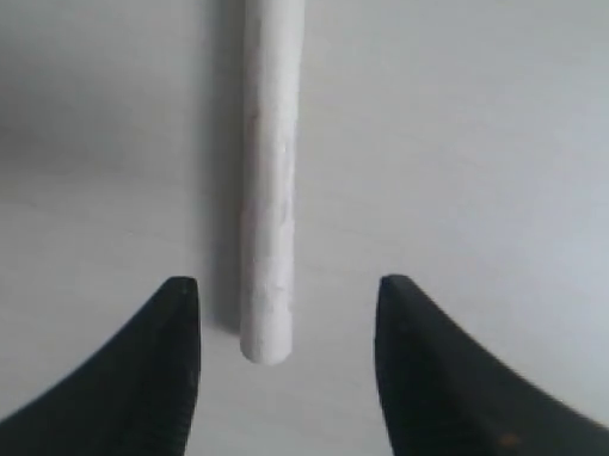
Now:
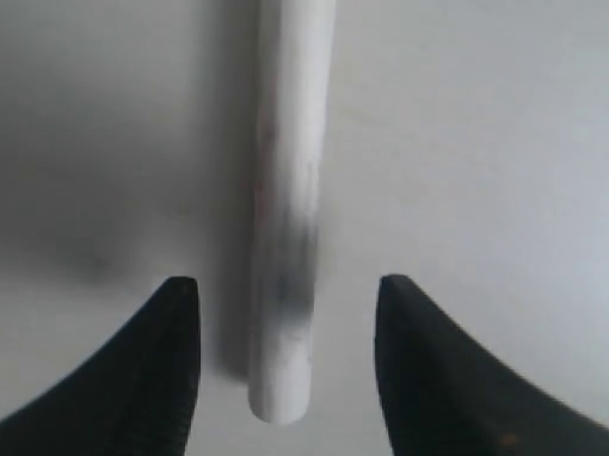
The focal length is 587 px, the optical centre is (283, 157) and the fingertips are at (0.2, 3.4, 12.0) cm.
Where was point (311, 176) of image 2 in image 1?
[290, 151]
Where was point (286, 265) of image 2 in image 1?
[271, 230]
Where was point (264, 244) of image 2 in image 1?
[251, 209]
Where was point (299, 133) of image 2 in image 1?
[276, 117]
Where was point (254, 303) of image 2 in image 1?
[244, 263]
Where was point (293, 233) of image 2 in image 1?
[274, 201]
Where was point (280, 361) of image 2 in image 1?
[265, 308]
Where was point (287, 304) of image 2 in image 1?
[271, 261]
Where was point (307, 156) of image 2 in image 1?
[284, 136]
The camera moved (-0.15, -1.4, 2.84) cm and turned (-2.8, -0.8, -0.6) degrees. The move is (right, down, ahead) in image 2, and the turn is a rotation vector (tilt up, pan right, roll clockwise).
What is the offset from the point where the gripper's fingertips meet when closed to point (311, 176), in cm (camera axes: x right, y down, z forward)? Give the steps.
In image 1: (290, 151)
Lens distortion: small
Corrected for the turn = (290, 151) rotated by (2.8, 0.8, 0.6) degrees = (298, 122)
Disparity in y = 122 - 176 = -54 px
Pixels from centre = 122 - 157 = -35 px
Depth = (focal length × move down - pixels from centre × move ahead) / disparity = (587 × (-1.4) - (-35) × 2.84) / (-54) = (-821.8 - (-99.4)) / (-54) = -722.4 / (-54) = 13.4 cm
Right of the camera = (x - centre x) × depth / focal length = (311 - 283) × 13.4 / 587 = 0.6 cm
Down from the camera = (y - centre y) × depth / focal length = (176 - 157) × 13.4 / 587 = 0.4 cm
From the fingertips = (right, down, depth) - fingertips = (0.6, 0.4, 13.4) - (0.2, 3.4, 12.0) = (0.4, -3.0, 1.4) cm
Is that point where the fingertips would close? no
